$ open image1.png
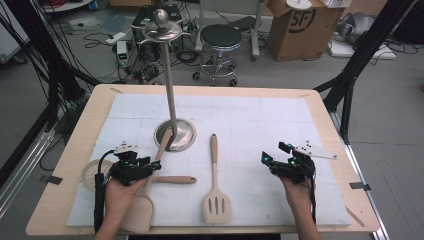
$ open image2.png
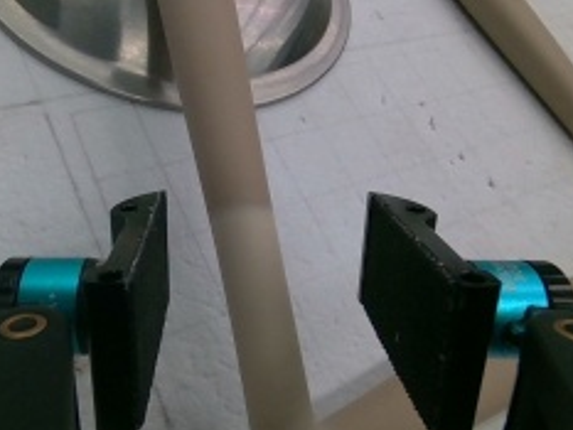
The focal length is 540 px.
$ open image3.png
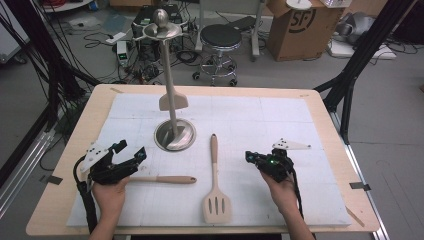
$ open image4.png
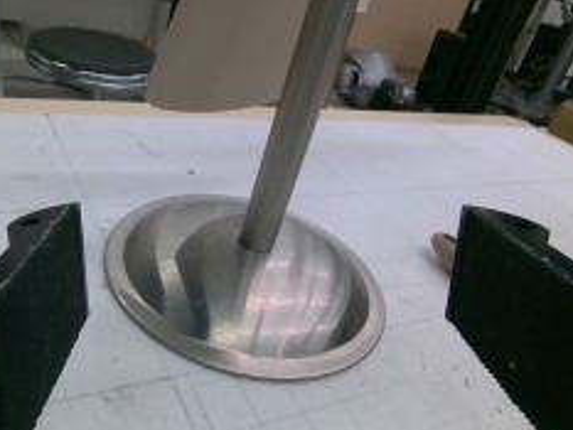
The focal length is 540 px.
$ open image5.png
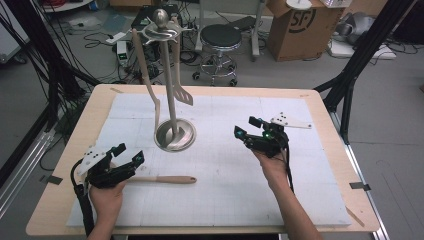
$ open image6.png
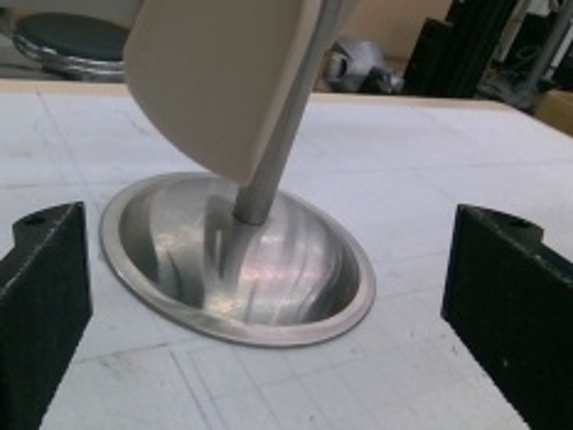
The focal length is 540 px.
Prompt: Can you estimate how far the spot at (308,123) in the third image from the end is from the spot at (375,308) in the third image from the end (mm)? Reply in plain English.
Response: roughly 106 millimetres

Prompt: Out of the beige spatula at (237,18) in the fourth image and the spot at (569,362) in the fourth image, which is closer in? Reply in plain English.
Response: That's the spot at (569,362) in the fourth image.

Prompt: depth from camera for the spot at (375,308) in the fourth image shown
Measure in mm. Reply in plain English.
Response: 286 millimetres, roughly.

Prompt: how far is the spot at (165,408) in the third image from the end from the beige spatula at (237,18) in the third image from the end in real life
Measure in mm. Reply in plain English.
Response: Straight line: 165 millimetres.

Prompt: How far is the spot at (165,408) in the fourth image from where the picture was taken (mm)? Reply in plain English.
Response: The spot at (165,408) in the fourth image sits about 198 millimetres away.

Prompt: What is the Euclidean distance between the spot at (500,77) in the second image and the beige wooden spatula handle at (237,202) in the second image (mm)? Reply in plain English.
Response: Somewhere around 188 millimetres.

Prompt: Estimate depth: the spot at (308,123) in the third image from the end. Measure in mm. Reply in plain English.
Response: Around 242 millimetres.

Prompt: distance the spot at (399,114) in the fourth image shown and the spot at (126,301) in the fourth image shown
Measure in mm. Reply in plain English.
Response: approx 450 millimetres

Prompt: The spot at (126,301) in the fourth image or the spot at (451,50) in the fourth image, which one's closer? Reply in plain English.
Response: The closer one is the spot at (126,301) in the fourth image.

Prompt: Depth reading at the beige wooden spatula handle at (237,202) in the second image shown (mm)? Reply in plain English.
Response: Close to 95 millimetres.

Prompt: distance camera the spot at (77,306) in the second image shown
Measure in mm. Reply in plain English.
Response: I'd say 73 millimetres.

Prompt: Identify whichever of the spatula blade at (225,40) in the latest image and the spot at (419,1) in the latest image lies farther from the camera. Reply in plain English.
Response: The spot at (419,1) in the latest image is the more distant one.

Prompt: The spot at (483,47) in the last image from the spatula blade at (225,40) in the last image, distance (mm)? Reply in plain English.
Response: They're about 2821 millimetres apart.

